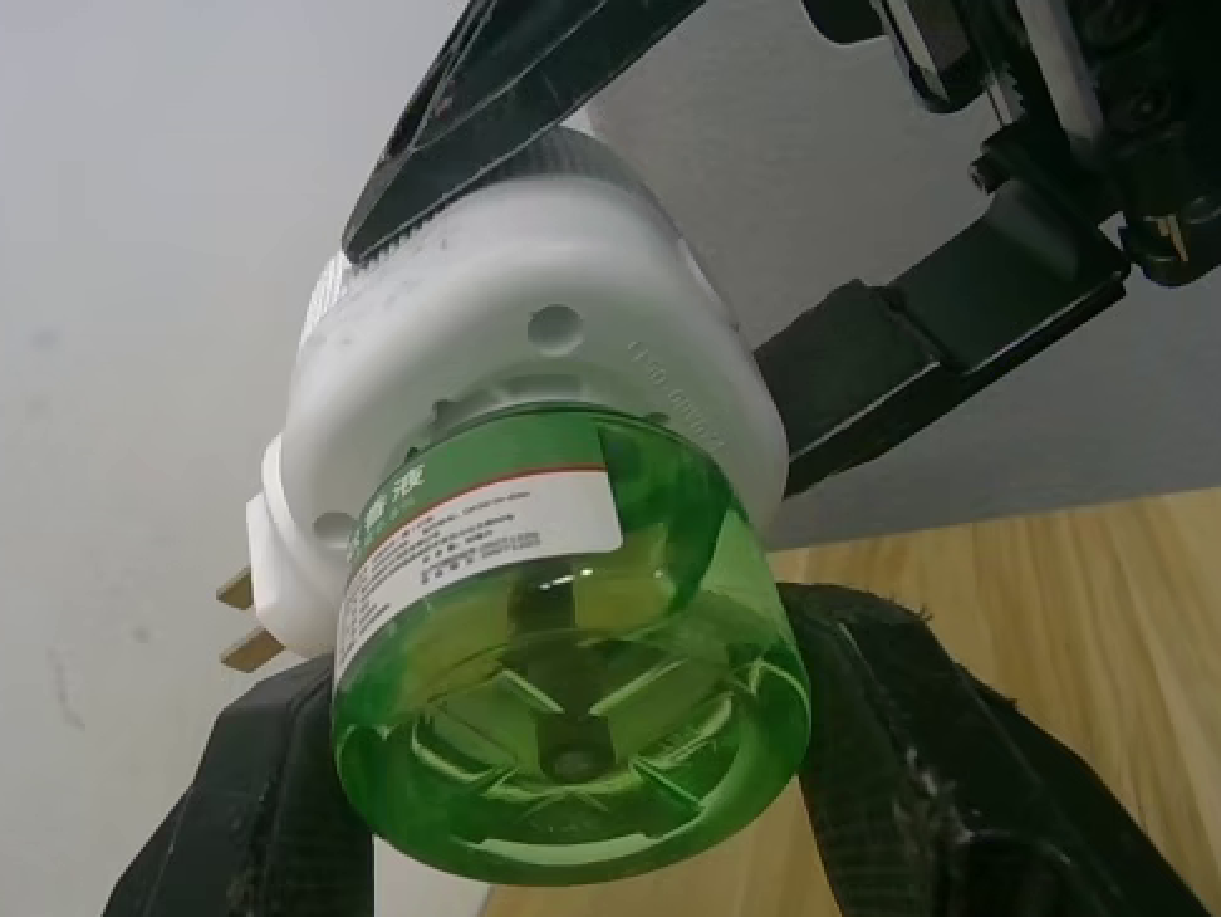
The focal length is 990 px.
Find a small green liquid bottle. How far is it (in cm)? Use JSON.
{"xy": [574, 702], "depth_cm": 8.0}
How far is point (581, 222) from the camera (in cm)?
9.1
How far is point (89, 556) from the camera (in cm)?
26.9
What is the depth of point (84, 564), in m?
0.267
